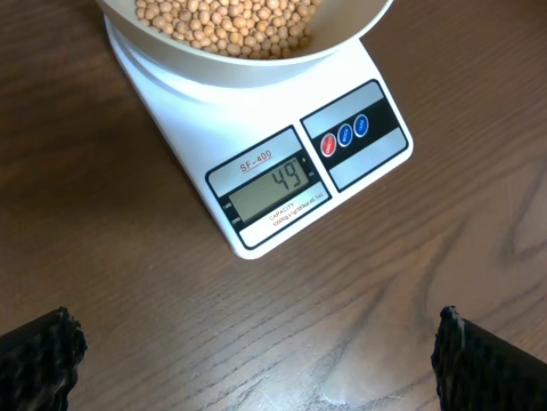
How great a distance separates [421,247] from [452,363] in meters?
0.199

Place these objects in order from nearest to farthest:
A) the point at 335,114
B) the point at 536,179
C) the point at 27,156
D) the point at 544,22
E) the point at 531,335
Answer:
1. the point at 27,156
2. the point at 335,114
3. the point at 531,335
4. the point at 536,179
5. the point at 544,22

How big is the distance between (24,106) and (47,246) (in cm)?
8.3

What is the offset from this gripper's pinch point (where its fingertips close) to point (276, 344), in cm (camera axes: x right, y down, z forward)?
(0.6, 5.4, 13.9)

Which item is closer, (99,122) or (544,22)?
(99,122)

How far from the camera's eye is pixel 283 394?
23.1cm

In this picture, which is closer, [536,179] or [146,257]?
[146,257]

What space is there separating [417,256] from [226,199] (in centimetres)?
15.0

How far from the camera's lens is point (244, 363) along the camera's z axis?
0.743ft

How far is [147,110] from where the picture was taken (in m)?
0.231

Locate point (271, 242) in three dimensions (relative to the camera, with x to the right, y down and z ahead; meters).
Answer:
(-0.001, 0.023, 0.231)

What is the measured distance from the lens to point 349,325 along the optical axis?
0.252 metres

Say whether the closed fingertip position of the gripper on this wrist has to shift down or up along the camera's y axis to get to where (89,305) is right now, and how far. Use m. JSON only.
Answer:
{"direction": "down", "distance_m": 0.023}

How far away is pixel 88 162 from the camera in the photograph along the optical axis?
216 mm

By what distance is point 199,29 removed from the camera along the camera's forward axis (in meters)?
0.201

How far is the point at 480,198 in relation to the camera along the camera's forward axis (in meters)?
0.300

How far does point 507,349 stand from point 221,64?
12.7cm

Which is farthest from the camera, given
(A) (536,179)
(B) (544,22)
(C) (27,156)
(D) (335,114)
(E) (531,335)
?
(B) (544,22)

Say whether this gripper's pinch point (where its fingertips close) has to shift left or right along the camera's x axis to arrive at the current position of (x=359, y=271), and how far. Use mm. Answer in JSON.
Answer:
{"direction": "right", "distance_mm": 64}

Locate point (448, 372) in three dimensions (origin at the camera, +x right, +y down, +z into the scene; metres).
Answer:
(0.043, 0.041, 0.091)

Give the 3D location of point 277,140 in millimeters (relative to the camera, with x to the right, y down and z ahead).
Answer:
(2, -41, 237)

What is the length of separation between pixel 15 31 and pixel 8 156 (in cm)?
7.8

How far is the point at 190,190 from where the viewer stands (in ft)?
0.761

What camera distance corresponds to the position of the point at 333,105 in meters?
0.253

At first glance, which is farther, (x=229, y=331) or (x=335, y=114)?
(x=335, y=114)

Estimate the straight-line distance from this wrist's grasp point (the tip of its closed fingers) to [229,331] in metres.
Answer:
0.141

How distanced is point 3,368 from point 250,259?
0.174 metres
